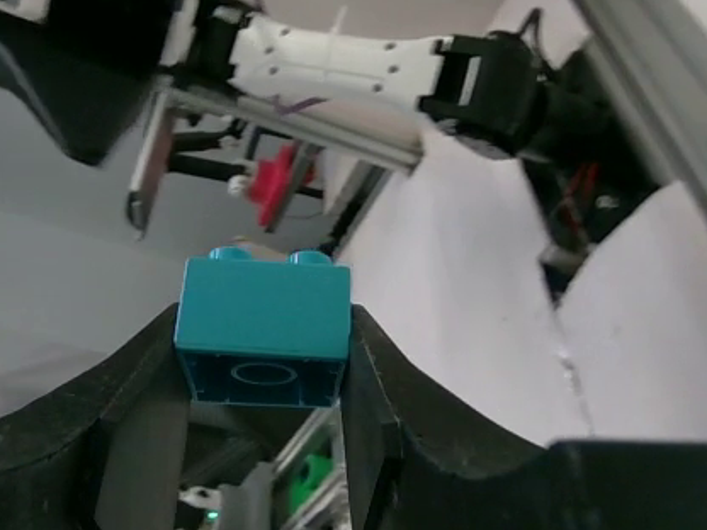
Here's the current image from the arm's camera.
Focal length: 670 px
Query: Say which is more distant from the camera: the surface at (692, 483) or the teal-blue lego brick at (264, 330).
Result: the teal-blue lego brick at (264, 330)
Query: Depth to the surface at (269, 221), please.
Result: 5.3 feet
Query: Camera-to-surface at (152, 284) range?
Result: 9.5 feet
